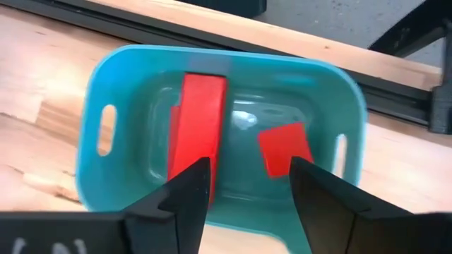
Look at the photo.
**Question:** Along the approach axis only, how far from the fingertips to the blue bin at (287, 90), in millimetres? Number only.
**Answer:** 66

**Question:** Measured only along the gripper's pointing direction, how far away from the fingertips is the red block at (283, 140), in millimetres? Number only.
**Answer:** 44

**Question:** How far must I translate sideways so my jaws align with the blue bin at (287, 90), in millimetres? Number only. Count left as positive.
**Answer:** -32

**Question:** Would the tool's pointing direction hit within 14 millimeters of the red block at (283, 140)?
**Answer:** No

**Question:** From the end effector's own viewpoint, up or down to point at the blue bin at (287, 90)?
**Answer:** up

